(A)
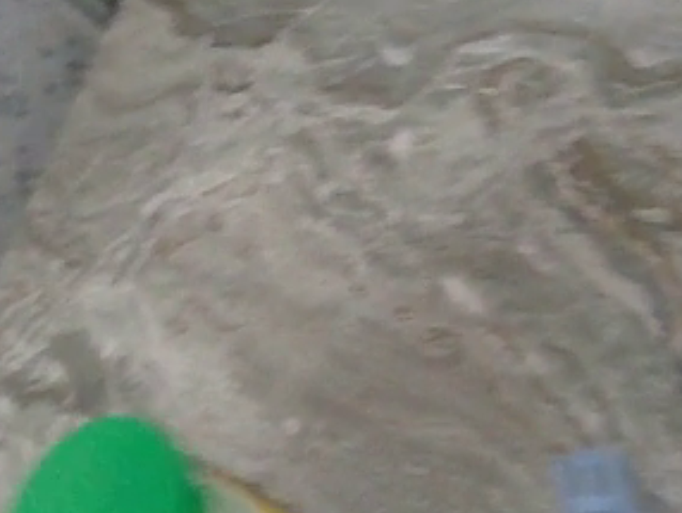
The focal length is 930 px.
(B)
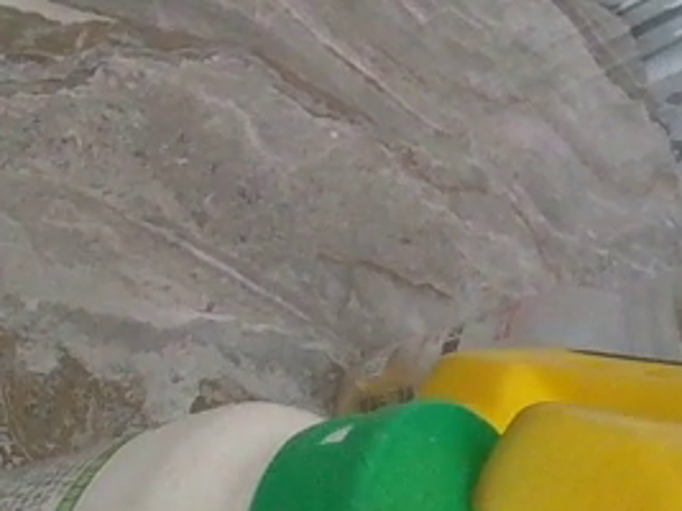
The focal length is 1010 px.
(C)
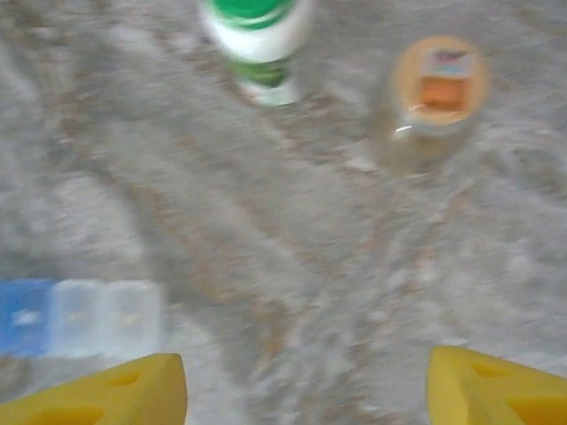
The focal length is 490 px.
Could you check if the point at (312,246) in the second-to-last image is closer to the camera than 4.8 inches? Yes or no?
no
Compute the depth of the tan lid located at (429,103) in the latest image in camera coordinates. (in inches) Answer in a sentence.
The tan lid located at (429,103) in the latest image sits about 7.3 inches away.
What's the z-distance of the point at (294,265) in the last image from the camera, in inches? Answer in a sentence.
The camera is 11.0 inches from the point at (294,265) in the last image.
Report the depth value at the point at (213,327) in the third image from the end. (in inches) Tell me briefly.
Approximately 22.2 inches.
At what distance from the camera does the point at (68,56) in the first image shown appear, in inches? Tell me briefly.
33.8 inches or so.
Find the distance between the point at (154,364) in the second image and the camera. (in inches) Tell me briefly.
Around 8.8 inches.
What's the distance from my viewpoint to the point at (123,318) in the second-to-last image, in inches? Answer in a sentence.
Its depth is about 8.7 inches.
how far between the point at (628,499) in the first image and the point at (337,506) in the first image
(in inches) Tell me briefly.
About 5.6 inches.
